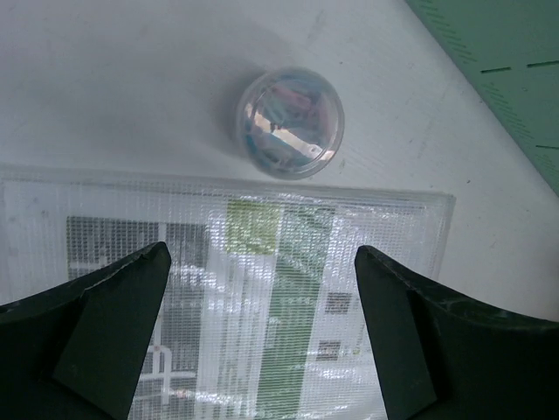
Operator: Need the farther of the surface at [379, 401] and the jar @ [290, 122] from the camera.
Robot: The surface at [379, 401]
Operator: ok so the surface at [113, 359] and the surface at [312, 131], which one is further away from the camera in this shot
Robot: The surface at [312, 131]
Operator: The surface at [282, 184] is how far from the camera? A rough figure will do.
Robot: 0.24 m
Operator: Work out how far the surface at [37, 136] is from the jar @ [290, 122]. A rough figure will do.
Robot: 0.15 m
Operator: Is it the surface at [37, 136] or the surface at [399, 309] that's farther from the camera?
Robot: The surface at [37, 136]
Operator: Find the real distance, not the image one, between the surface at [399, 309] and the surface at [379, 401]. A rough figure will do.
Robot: 0.28 m
